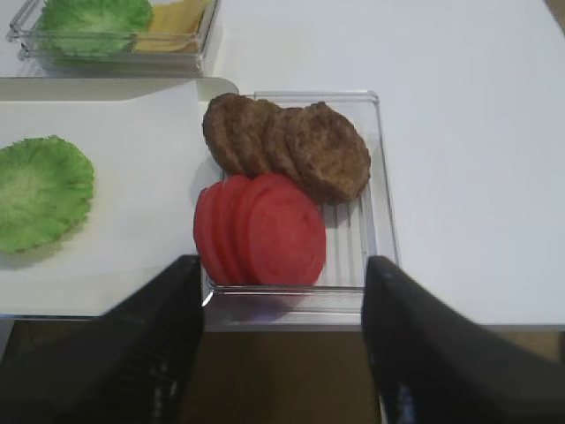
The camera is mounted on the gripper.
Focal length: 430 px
- nearer item, the spot at pixel <261, 211> vs the spot at pixel <111, 138>: The spot at pixel <261, 211>.
- the spot at pixel <462, 24> camera distance: 520 millimeters.
- the spot at pixel <366, 158> distance from viewpoint: 385 millimeters.
- the spot at pixel <366, 158> to the spot at pixel <462, 24> dist: 259 millimeters.
- the spot at pixel <161, 75> camera range: 456 millimeters.
- the spot at pixel <328, 34> distance from viewpoint: 515 millimeters.
